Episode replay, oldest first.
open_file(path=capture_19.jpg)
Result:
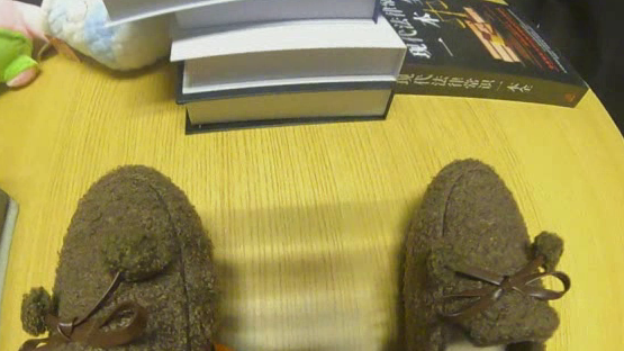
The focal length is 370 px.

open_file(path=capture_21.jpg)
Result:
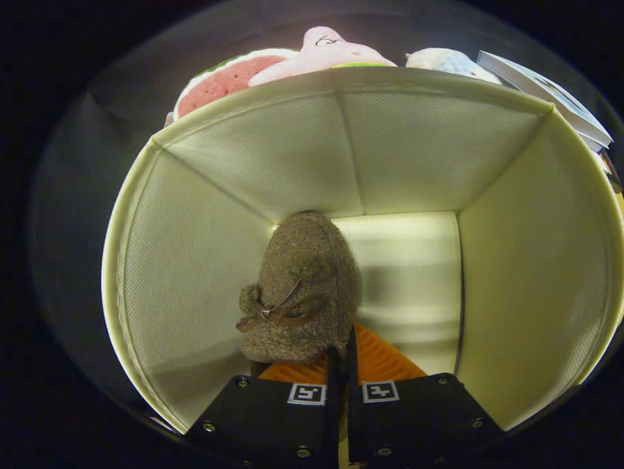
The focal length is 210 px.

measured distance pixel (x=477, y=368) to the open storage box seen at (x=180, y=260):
23.5cm
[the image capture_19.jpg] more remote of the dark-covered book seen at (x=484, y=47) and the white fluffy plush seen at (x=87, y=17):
the dark-covered book
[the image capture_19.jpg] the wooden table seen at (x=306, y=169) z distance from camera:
28.0cm
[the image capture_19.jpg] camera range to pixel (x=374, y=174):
28.2cm
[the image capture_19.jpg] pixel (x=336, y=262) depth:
23.9cm
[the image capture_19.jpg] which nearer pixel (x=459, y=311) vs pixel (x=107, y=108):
pixel (x=459, y=311)
